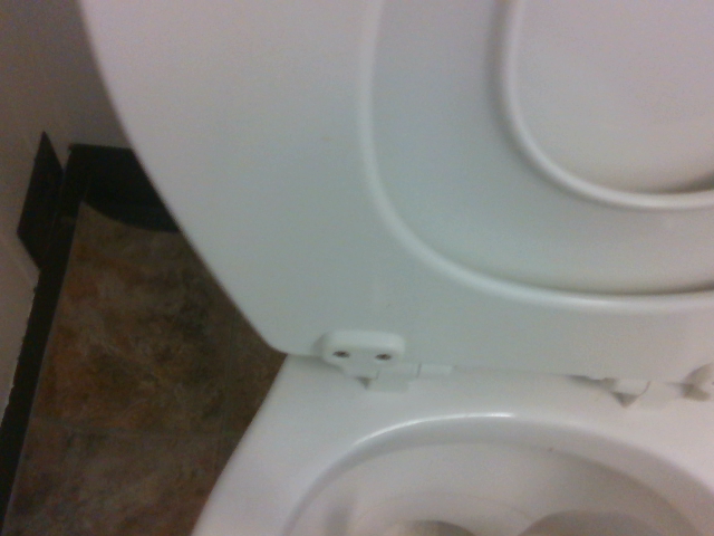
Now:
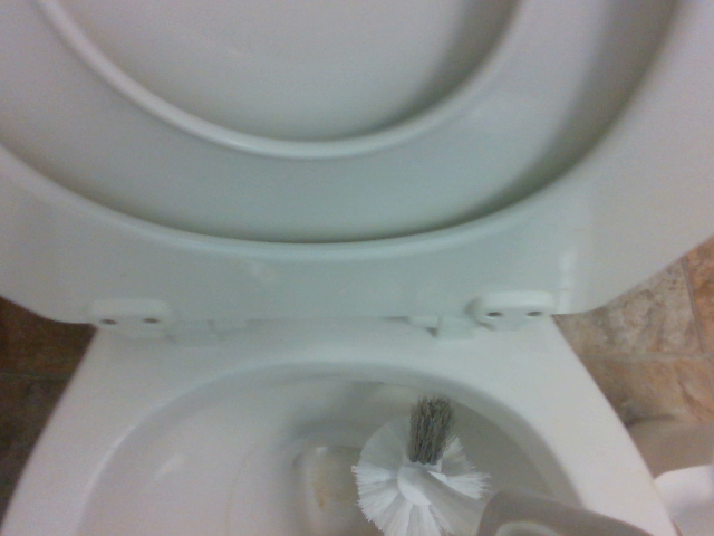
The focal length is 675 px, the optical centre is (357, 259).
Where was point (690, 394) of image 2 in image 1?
out of view
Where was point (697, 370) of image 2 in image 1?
out of view
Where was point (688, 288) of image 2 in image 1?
out of view
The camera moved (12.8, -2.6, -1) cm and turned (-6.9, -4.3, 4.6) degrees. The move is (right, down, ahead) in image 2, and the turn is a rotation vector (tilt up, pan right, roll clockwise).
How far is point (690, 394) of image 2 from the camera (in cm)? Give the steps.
Match in image 1: out of view, so can't triangulate
Estimated depth ≈ 72.0 cm
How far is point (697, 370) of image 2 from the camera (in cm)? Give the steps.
Match in image 1: out of view, so can't triangulate
Estimated depth ≈ 73.1 cm
